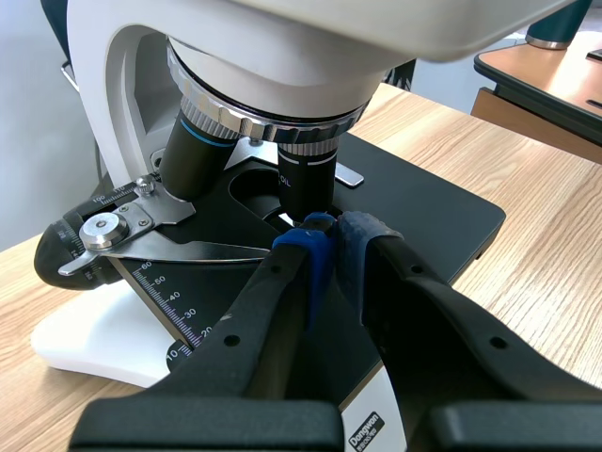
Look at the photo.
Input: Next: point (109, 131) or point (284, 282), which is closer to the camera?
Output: point (284, 282)
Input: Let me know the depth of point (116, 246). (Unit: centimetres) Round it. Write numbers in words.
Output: fifteen centimetres
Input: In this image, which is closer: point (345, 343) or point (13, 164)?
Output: point (345, 343)
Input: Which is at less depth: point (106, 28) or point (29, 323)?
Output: point (106, 28)
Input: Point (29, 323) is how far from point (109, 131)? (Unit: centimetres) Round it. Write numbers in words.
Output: twenty-five centimetres
